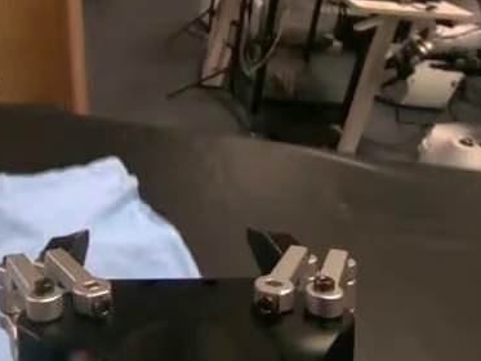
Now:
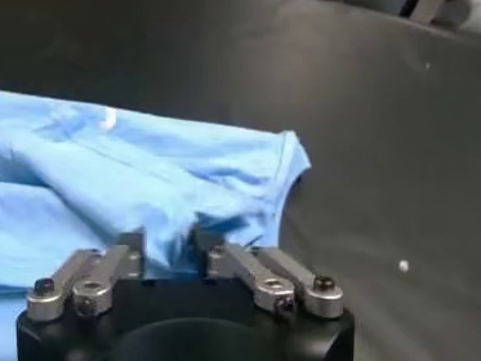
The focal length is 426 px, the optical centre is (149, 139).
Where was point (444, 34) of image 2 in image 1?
[361, 164]
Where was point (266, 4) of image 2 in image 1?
[196, 149]
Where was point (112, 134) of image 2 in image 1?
hidden
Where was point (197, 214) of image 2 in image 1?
out of view
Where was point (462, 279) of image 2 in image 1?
out of view
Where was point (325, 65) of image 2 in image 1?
[251, 214]
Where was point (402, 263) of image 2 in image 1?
out of view
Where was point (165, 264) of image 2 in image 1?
out of view
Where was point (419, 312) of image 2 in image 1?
out of view
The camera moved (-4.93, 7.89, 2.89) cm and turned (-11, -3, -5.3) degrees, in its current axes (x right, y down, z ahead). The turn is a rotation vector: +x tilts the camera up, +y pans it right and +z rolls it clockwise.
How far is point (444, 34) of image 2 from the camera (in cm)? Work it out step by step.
In image 1: (361, 164)
Lens distortion: small
With the camera's turn undone = (361, 164) rotated by (11, 3, 5.3) degrees = (391, 103)
Parallax in y = 103 − 34 = 69 px
Pixels from centre = 103 − 139 = -36 px
Depth = (focal length × move down − pixels from centre × move ahead) ÷ parallax = (426 × 7.89 − (-36) × 2.89) ÷ 69 = (3361.14 − (-104.04)) ÷ 69 = 3465.18 ÷ 69 = 50.2 cm
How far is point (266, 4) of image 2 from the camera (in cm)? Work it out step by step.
In image 1: (196, 149)
Lens distortion: small
With the camera's turn undone = (196, 149) rotated by (11, 3, 5.3) degrees = (222, 72)
Parallax in y = 72 − 4 = 68 px
Pixels from centre = 72 − 139 = -67 px
Depth = (focal length × move down − pixels from centre × move ahead) ÷ parallax = (426 × 7.89 − (-67) × 2.89) ÷ 68 = (3361.14 − (-193.63)) ÷ 68 = 3554.77 ÷ 68 = 52.3 cm
